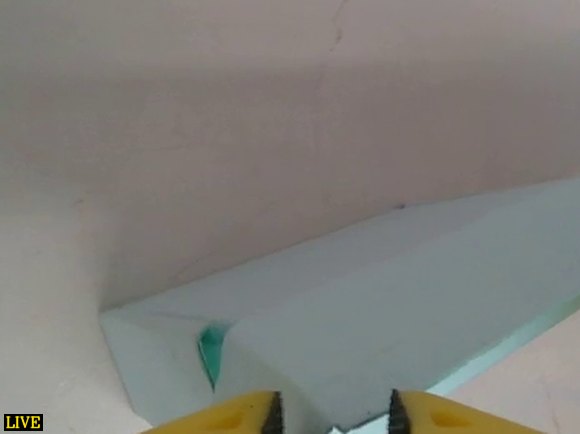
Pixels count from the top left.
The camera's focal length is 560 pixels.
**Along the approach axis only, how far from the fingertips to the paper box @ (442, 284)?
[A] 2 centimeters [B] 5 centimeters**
B

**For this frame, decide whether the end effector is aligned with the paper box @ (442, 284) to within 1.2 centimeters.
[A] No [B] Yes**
A

